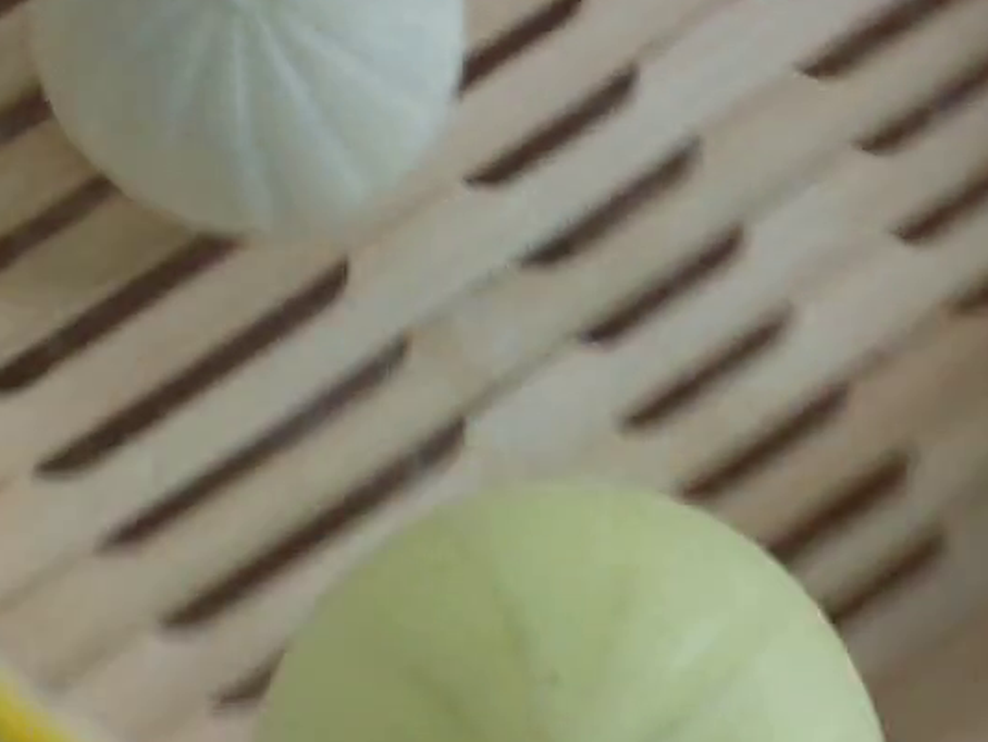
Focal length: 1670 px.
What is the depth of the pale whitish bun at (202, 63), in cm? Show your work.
Actual size ≈ 5.3 cm
Edges: (37, 63), (463, 63)
Size in the image = 463 − 37 = 426 px
Distance = focal length × actual size ÷ size in the image = 1670 × 5.3 ÷ 426 = 20.8 cm
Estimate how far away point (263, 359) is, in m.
0.221
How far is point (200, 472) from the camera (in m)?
0.222
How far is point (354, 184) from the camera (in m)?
0.215
